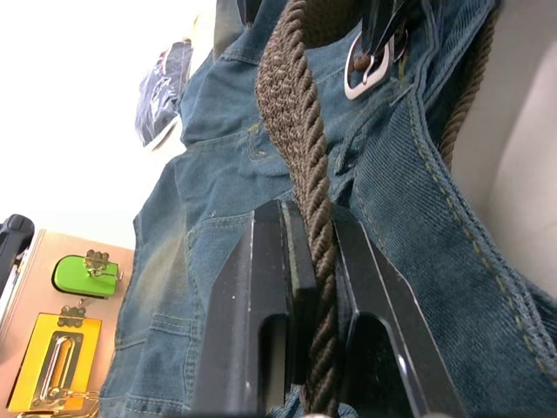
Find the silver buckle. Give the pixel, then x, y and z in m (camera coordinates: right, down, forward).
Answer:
(366,65), at (0.044, -0.070, 0.169)

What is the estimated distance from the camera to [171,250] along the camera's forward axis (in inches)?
14.75

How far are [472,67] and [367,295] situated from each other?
12.4 centimetres

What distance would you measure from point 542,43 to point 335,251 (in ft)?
0.396

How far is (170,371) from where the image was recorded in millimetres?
270

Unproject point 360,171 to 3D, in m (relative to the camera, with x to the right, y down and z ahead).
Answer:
(0.037, -0.016, 0.154)

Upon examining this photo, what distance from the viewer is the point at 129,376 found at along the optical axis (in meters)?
0.345

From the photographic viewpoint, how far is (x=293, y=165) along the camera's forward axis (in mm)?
84

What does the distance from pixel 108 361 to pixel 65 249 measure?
0.154m

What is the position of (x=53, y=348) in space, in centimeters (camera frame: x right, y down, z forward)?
(-26.8, 16.9, 40.6)

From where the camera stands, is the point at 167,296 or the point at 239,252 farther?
the point at 167,296

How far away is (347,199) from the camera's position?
0.164m

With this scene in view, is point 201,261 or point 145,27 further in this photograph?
point 145,27

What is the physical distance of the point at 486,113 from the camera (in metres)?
0.131

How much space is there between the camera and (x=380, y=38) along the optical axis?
148 millimetres

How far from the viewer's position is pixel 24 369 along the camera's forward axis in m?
0.387

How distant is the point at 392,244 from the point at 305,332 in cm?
7.8

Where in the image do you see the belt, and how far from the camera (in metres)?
(291, 114), 0.085 metres

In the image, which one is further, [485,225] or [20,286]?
[20,286]
